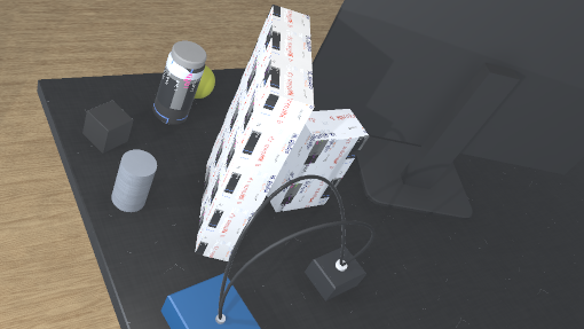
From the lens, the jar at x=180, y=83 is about 96cm away.
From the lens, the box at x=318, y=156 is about 91cm away.
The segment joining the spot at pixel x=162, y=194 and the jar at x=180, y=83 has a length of 18cm.
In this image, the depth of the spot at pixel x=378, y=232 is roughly 105cm.
